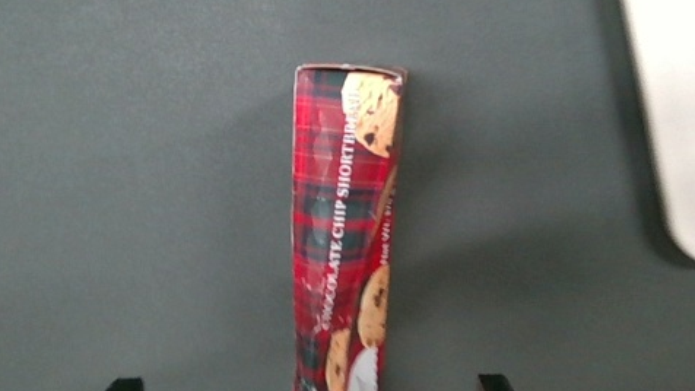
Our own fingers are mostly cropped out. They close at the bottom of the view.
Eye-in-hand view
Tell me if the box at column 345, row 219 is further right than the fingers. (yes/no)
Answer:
yes
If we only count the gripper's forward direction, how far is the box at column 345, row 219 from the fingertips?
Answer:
~54 millimetres
